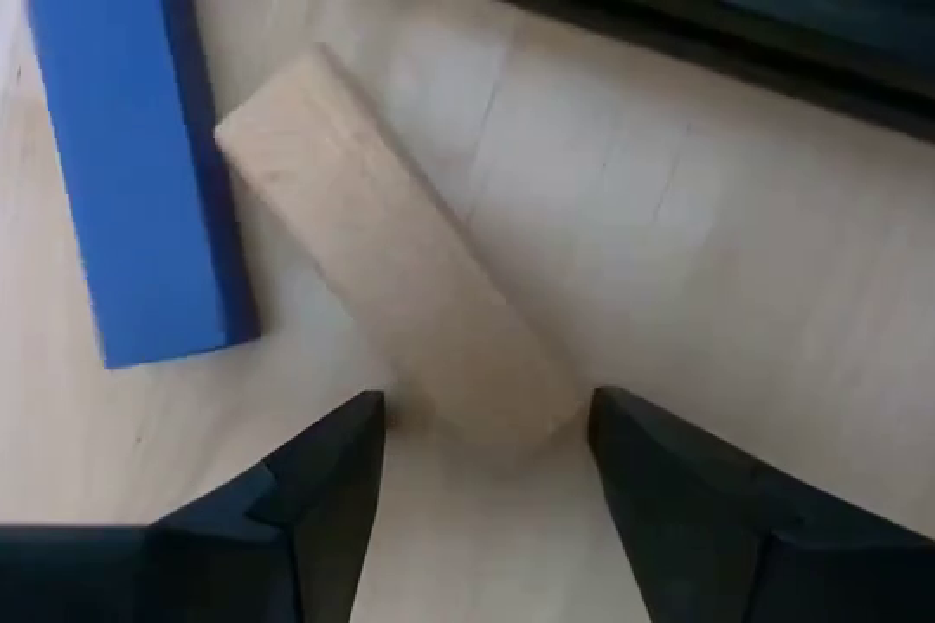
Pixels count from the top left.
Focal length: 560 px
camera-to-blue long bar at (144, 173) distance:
10 cm
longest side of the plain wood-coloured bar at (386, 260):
8 cm
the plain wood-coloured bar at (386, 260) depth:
10 cm
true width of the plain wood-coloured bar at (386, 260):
2 cm
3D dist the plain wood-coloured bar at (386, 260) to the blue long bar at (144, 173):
5 cm
